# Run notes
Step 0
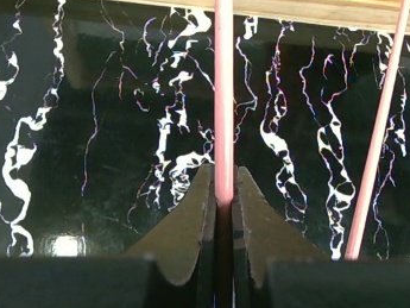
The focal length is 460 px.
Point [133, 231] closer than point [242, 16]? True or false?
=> True.
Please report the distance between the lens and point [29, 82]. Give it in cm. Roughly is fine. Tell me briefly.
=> Close to 41 cm.
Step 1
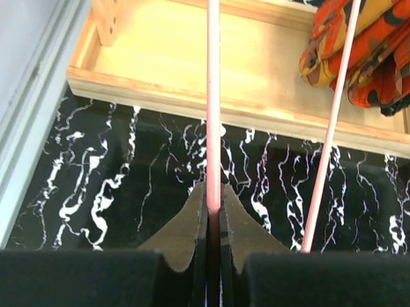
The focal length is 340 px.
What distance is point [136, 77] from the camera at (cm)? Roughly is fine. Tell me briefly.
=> Depth: 54 cm.
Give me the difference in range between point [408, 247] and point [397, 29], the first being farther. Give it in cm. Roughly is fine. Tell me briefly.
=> by 17 cm
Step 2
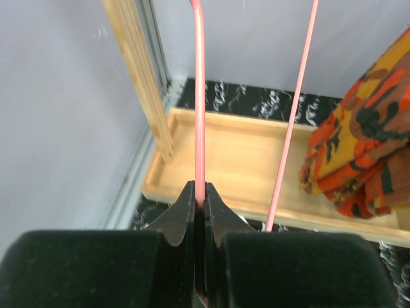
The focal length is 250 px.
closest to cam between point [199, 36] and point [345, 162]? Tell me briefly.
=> It's point [199, 36].
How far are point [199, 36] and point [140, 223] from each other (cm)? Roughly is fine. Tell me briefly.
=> Somewhere around 51 cm.
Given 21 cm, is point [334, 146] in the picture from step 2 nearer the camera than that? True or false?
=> False.
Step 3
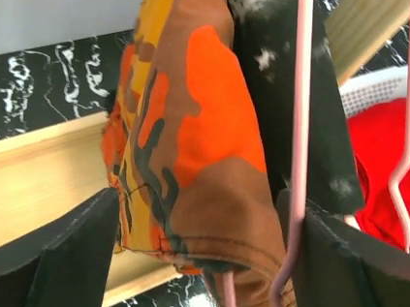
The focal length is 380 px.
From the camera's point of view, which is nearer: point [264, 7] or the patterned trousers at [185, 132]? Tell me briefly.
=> Pretty sure it's the patterned trousers at [185, 132].
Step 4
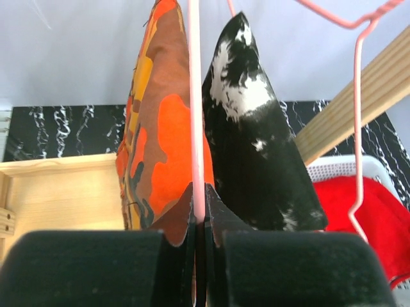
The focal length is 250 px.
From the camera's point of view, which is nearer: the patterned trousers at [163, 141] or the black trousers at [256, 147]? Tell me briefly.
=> The patterned trousers, by the look of it.
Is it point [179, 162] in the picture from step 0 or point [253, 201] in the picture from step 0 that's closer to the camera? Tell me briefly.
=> Point [253, 201] in the picture from step 0, by the look of it.
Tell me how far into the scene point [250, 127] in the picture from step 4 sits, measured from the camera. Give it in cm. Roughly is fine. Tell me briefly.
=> About 30 cm from the camera.
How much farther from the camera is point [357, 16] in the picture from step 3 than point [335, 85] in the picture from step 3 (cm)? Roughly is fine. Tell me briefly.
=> 5 cm behind.
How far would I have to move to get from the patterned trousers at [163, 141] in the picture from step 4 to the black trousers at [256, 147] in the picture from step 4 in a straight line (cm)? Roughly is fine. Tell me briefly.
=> ~15 cm
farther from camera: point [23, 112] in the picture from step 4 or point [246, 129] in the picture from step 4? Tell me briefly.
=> Point [23, 112] in the picture from step 4 sits farther back.
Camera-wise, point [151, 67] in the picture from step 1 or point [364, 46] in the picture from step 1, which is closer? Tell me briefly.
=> Point [364, 46] in the picture from step 1, I think.
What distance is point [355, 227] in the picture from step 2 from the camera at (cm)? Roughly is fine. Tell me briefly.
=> I'd estimate 48 cm.
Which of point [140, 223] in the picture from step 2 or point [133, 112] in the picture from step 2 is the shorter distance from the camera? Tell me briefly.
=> Point [140, 223] in the picture from step 2 is in front.
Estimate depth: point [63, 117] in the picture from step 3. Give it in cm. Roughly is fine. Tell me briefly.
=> Its depth is about 55 cm.
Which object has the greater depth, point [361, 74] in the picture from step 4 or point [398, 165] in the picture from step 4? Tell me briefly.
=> Point [398, 165] in the picture from step 4 is the more distant one.
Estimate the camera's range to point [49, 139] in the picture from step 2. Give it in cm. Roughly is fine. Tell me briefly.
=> Point [49, 139] in the picture from step 2 sits about 40 cm away.
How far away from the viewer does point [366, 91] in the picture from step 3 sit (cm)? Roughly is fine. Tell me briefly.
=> It's about 57 cm away.
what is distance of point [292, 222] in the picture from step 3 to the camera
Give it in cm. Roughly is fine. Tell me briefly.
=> Around 13 cm.
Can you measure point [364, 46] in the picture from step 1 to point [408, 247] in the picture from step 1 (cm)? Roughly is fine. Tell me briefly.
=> The distance is about 33 cm.
